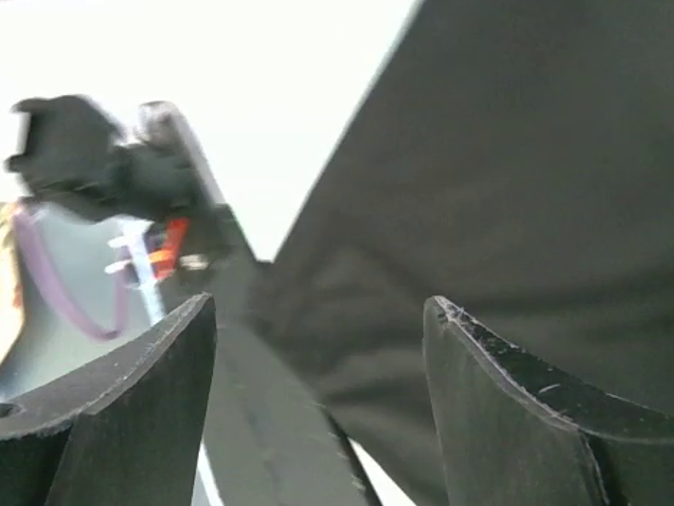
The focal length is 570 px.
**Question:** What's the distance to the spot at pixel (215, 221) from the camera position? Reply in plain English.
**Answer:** The range from the camera to the spot at pixel (215, 221) is 0.484 m.

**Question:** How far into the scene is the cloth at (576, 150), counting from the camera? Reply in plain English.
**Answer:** The camera is separated from the cloth at (576, 150) by 0.291 m.

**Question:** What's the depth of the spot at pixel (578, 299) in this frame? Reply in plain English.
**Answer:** From where the picture was taken, the spot at pixel (578, 299) is about 0.274 m away.

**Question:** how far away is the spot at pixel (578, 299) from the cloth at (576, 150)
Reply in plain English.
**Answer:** The segment joining the cloth at (576, 150) and the spot at pixel (578, 299) has a length of 0.077 m.

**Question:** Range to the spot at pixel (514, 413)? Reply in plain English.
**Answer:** The depth of the spot at pixel (514, 413) is 0.076 m.

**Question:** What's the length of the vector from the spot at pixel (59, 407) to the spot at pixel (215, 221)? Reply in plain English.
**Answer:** Measured point to point, the spot at pixel (59, 407) and the spot at pixel (215, 221) are 0.418 m apart.

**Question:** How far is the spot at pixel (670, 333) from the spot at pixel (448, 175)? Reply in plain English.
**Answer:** The 3D distance between the spot at pixel (670, 333) and the spot at pixel (448, 175) comes to 0.148 m.

